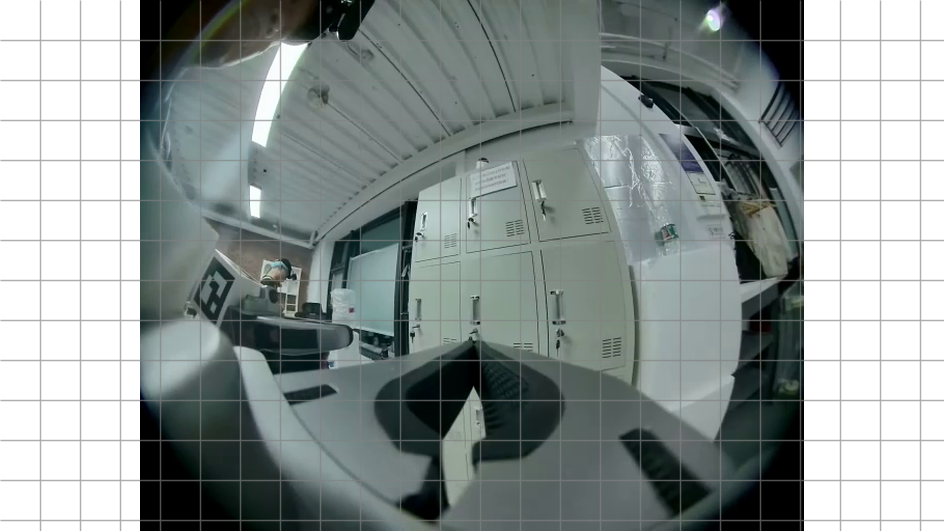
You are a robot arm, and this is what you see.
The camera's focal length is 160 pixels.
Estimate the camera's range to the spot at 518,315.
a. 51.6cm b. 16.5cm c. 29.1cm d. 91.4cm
a
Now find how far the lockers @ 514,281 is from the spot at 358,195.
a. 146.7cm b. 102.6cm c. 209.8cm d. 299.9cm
d
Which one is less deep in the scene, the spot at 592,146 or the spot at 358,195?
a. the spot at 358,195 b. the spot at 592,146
b
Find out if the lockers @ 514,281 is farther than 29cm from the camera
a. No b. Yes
b
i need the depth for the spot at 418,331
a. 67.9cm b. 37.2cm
a
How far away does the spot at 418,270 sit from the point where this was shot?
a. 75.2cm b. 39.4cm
a
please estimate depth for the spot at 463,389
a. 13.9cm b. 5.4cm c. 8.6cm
c
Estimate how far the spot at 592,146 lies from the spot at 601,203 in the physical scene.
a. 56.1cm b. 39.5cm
b
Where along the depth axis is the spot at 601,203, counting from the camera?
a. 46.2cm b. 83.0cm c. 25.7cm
a
